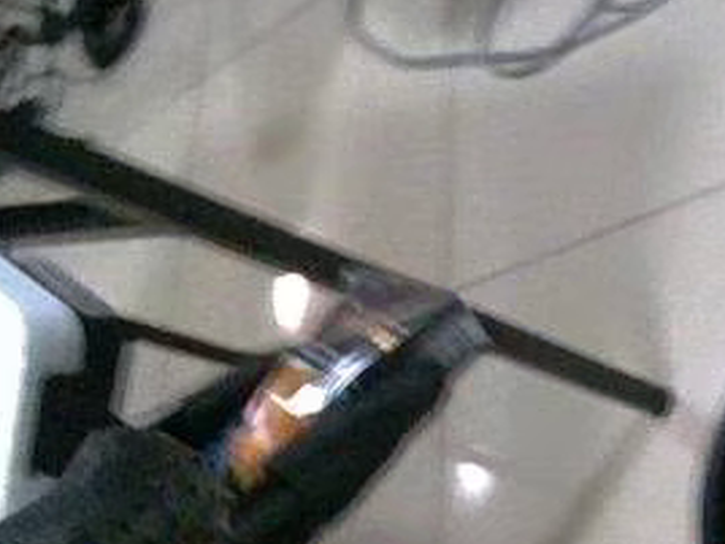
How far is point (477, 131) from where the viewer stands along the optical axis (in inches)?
45.96

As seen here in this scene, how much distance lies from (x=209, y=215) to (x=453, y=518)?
496 millimetres

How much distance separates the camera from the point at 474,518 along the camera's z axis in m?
0.99

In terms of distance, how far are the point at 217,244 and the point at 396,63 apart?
72.2 cm

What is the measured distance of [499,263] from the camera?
3.533ft

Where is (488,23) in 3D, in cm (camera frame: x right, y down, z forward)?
(13.9, -26.8, 121.5)

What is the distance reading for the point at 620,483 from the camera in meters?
0.88

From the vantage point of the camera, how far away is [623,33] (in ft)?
3.46

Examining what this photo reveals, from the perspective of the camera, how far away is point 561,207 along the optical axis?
103.9 centimetres

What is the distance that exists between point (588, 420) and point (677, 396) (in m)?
0.09

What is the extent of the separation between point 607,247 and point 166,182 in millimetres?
489

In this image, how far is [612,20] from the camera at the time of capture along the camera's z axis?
1.07 metres

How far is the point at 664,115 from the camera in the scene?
38.68 inches

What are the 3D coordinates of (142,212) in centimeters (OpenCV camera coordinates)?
(-11.4, -3.0, 60.6)
